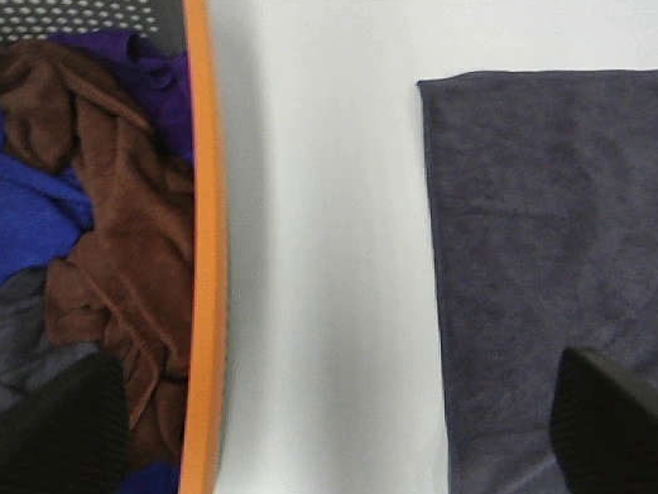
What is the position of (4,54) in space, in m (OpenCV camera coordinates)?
(-0.206, -0.122, 0.401)

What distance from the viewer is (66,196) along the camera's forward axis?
40.5 cm

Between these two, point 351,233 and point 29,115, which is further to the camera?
point 351,233

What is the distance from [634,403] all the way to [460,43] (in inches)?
18.30

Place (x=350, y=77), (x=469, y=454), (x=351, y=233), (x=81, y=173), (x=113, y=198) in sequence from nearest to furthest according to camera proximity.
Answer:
(x=113, y=198) → (x=81, y=173) → (x=469, y=454) → (x=351, y=233) → (x=350, y=77)

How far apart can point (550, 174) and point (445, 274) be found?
11.9 centimetres

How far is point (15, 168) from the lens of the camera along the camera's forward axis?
39.9 cm

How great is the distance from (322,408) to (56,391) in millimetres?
351

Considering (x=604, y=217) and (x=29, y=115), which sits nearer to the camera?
(x=29, y=115)

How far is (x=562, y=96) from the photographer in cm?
50.6

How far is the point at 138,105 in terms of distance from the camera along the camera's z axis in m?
0.413

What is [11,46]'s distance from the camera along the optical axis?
41.3cm

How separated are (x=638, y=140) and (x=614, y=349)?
0.171 metres

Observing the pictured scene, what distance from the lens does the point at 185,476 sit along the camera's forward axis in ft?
0.796

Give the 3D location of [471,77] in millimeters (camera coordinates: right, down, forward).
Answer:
(117, -138, 505)

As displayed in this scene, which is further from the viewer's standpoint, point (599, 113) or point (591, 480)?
point (599, 113)

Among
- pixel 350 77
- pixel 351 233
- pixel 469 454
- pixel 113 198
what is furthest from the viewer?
pixel 350 77

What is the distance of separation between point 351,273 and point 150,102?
189 millimetres

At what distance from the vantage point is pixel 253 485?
42.4 centimetres

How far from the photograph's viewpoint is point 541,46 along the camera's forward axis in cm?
51.7

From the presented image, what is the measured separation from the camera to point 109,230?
369mm

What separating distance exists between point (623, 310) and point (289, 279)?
0.249m

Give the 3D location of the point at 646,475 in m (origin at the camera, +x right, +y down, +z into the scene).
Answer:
(0.045, 0.032, 0.090)
